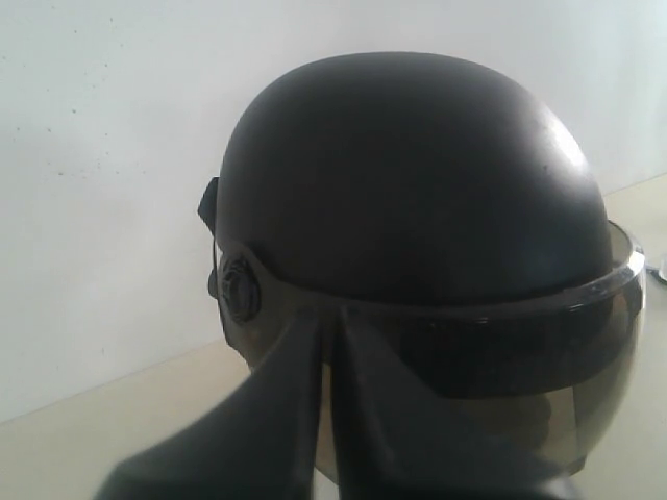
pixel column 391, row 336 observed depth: 5.4 inches.
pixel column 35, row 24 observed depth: 20.7 inches.
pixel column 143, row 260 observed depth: 25.5 inches.
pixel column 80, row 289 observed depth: 24.2 inches.
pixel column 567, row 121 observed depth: 41.0 inches.
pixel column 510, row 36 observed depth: 34.7 inches.
